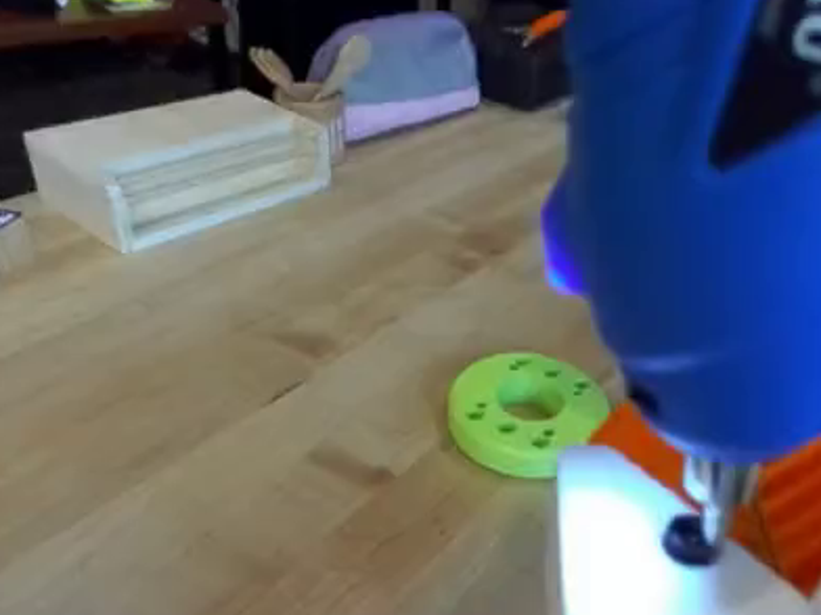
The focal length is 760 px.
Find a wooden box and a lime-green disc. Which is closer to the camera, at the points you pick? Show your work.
Wooden box: at (189, 166), depth ≈ 56.9 cm
Lime-green disc: at (528, 413), depth ≈ 43.7 cm
Compare the depths: 43.7 < 56.9
Answer: lime-green disc
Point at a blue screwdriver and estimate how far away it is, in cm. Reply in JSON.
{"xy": [773, 208], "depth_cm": 10.1}
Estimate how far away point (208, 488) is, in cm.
37.5
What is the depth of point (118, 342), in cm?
46.1
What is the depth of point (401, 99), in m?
0.761
